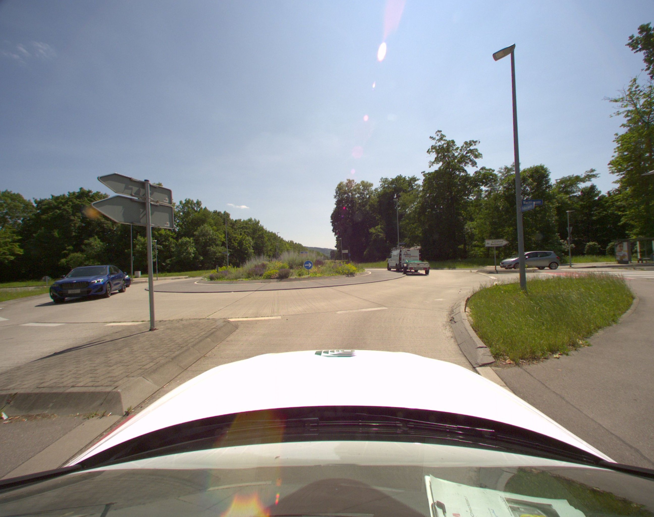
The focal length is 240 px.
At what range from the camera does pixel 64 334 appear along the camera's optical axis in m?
5.71

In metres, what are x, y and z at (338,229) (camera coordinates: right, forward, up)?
(1.70, 62.64, 7.07)

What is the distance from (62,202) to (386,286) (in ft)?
205

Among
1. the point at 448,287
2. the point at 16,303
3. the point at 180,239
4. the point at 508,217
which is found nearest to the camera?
the point at 448,287

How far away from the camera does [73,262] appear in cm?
4024

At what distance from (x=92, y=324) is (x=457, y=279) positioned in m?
15.7

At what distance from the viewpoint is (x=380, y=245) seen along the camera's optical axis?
2161 inches

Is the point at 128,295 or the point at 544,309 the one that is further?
the point at 128,295

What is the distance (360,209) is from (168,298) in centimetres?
5506

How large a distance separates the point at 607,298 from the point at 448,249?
3188cm

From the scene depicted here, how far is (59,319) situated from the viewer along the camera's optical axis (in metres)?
7.56

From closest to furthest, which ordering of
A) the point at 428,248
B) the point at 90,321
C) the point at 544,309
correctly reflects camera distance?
the point at 544,309 → the point at 90,321 → the point at 428,248

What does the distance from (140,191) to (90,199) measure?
62.0 meters

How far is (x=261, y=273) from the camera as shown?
15565 mm

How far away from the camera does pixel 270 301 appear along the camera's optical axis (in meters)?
8.78

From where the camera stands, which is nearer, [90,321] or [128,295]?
[90,321]

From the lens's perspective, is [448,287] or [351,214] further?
[351,214]

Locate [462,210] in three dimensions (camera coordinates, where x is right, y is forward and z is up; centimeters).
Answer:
(2191, 4092, 760)

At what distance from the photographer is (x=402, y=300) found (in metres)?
8.24

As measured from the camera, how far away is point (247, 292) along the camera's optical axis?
11.0m

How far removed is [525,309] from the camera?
487cm

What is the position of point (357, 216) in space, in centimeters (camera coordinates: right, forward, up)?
(651, 6052, 995)

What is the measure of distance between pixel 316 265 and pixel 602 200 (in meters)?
49.9
